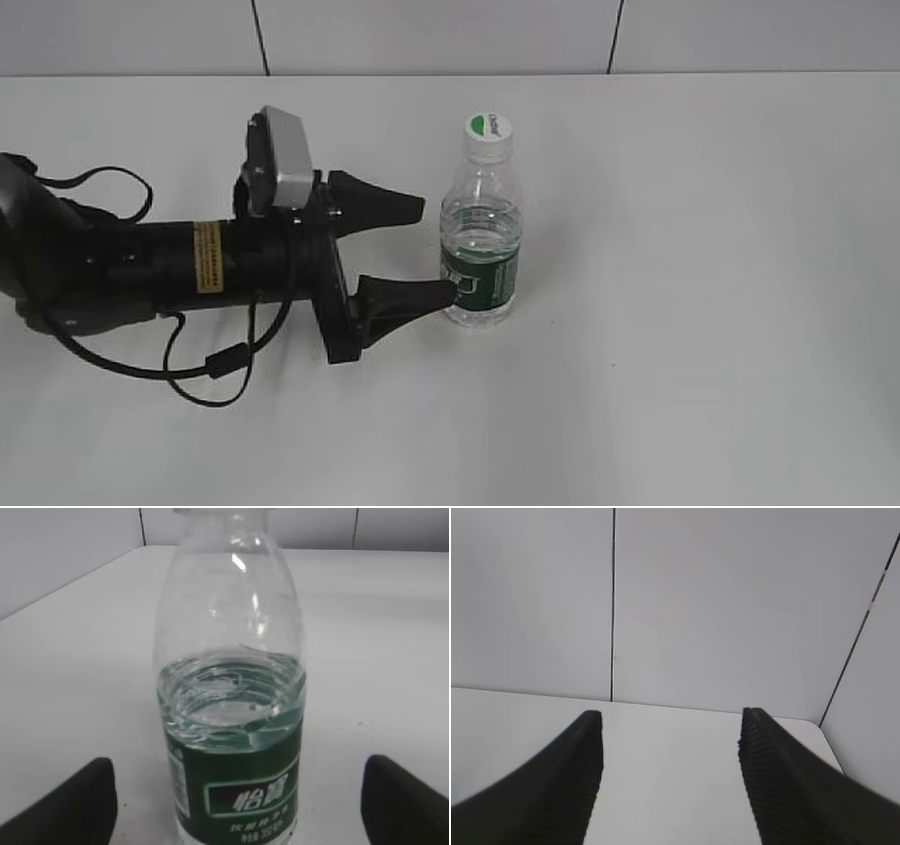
Sideways and up-down adjustment to point the claw at the bottle at [235, 732]? Use a full sentence.
The lateral and vertical move bringing the gripper in line with the bottle at [235, 732] is 0.1 centimetres left and 1.2 centimetres up.
